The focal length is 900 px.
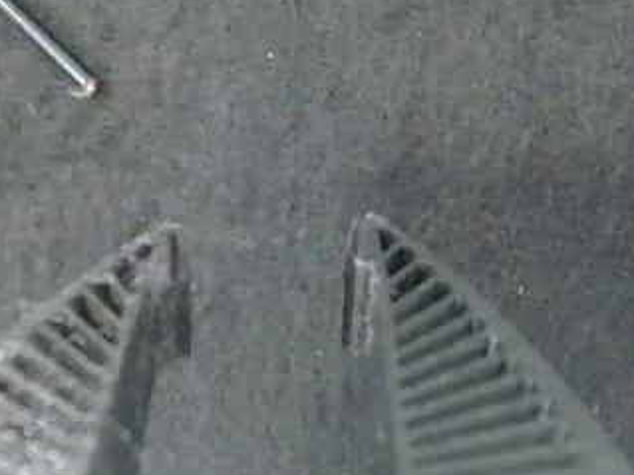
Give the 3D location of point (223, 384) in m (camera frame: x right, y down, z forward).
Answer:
(-0.017, 0.026, 0.167)

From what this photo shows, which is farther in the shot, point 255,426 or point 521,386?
point 255,426

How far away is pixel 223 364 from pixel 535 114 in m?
0.072

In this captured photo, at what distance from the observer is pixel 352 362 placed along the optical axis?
0.537 feet

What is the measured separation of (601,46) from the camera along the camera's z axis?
160 millimetres

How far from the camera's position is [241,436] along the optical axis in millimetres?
166

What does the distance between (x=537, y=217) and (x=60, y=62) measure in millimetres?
93

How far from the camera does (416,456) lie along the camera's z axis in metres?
0.095

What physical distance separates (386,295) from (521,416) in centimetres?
2.4

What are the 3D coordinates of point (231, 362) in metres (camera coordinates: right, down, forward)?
(-0.016, 0.023, 0.167)

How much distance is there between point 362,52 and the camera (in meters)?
0.164

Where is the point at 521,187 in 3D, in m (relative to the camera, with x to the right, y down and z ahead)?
(0.036, -0.009, 0.161)

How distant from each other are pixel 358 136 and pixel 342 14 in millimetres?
23

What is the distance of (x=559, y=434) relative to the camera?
0.096m

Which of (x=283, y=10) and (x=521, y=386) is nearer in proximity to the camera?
(x=521, y=386)

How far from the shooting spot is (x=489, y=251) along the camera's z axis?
16.2 cm

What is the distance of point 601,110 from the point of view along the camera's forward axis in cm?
16.0

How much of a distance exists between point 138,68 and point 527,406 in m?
0.103

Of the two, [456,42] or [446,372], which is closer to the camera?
[446,372]

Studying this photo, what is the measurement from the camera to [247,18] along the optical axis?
167mm

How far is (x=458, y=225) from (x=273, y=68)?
0.044 m
